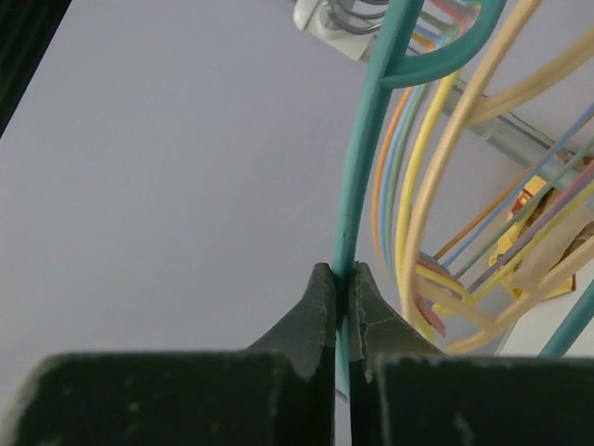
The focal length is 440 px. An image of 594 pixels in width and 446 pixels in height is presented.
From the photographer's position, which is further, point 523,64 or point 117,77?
point 117,77

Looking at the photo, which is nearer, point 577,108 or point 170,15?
point 577,108

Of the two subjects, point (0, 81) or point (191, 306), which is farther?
point (0, 81)

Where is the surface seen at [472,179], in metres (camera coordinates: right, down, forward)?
(0.338, -0.083, 0.814)

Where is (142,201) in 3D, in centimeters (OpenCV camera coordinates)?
(-25.7, -3.7, 78.0)

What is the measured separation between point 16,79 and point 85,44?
2225 millimetres

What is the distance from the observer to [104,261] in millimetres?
790

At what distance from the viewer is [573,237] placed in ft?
2.24

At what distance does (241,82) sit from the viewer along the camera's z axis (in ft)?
2.51

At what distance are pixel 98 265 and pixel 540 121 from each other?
2.655ft

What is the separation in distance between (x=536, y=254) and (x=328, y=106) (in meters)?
0.45

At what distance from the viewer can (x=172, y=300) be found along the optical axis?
0.81 meters

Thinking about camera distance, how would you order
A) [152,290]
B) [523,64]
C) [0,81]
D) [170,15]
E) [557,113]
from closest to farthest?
[523,64]
[557,113]
[170,15]
[152,290]
[0,81]

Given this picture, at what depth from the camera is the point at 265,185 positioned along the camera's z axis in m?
0.79

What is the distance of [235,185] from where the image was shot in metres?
0.79

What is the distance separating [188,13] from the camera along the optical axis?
2.442ft

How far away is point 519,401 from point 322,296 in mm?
79

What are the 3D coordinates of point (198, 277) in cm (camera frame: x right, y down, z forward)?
(-16.9, 9.6, 80.4)

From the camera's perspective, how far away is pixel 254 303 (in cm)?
81.6

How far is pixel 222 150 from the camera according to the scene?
30.60 inches

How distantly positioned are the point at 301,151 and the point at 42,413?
76.5 cm

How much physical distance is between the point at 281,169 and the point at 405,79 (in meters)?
0.69

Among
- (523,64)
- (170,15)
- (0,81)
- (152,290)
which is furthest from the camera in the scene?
(0,81)
